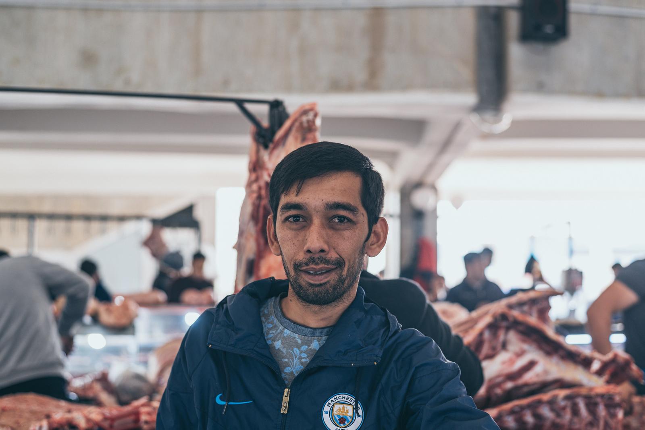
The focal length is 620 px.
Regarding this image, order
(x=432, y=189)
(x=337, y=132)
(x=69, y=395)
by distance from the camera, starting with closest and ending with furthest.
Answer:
(x=69, y=395), (x=337, y=132), (x=432, y=189)

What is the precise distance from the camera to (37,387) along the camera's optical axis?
120 inches

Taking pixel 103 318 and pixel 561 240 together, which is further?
pixel 561 240

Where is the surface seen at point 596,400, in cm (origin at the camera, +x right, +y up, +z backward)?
(95, -64, -216)

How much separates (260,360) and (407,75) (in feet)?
14.0

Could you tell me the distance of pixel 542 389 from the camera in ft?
7.37

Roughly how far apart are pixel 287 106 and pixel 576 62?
2422mm

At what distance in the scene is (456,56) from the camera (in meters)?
5.12

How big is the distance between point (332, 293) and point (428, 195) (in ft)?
26.3

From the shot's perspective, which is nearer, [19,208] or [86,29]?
[86,29]

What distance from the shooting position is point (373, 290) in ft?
5.65

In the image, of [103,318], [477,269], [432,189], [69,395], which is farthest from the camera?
[432,189]

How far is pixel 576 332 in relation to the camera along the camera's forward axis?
5.85 meters

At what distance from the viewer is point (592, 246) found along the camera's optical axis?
1390cm

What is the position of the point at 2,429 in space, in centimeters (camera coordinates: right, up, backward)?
(-116, -78, -225)

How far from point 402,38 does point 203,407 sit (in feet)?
14.5

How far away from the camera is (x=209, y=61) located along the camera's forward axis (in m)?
5.13

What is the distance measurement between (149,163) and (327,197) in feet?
28.9

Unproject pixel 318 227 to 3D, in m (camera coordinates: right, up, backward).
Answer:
(-0.01, -0.02, -1.19)

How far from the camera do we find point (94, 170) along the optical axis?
33.2 feet

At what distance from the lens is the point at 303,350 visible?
1.24 m

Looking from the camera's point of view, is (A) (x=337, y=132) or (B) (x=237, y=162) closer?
(A) (x=337, y=132)

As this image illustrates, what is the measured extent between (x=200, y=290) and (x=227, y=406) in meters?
4.96
